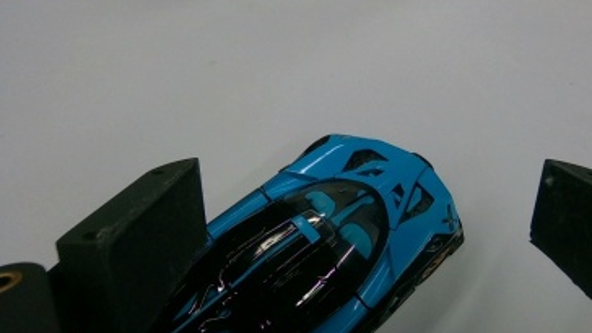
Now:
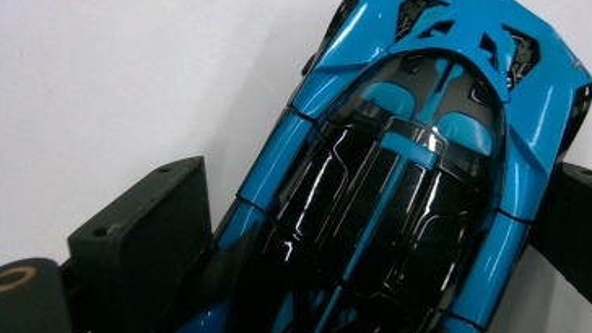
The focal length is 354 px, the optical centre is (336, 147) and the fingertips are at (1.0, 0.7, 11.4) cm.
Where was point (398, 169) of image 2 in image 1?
[292, 236]
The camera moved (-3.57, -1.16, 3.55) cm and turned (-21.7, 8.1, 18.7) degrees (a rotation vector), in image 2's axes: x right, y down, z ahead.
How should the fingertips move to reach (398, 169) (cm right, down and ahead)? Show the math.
Same point in image 1: (292, 236)
Lens distortion: small
Without the rotation = (292, 236) rotated by (21.7, -8.1, -18.7) degrees = (252, 120)
Parallax in x = 252 - 398 = -146 px
Pixels from centre = 252 - 336 = -84 px
Depth = (focal length * move right - pixels from centre * move ahead) / parallax = (354 * (-3.57) - (-84) * 3.55) / (-146) = (-1263.78 - (-298.2)) / (-146) = -965.58 / (-146) = 6.6 cm
Right of the camera = (x - centre x) * depth / focal length = (398 - 336) * 6.6 / 354 = 1.2 cm
Down from the camera = (y - centre y) * depth / focal length = (169 - 147) * 6.6 / 354 = 0.4 cm
From the fingertips = (right, down, depth) - fingertips = (1.2, 0.4, 6.6) - (1.0, 0.7, 11.4) = (0.2, -0.3, -4.8) cm
If I closed now, would that point be between the fingertips? maybe
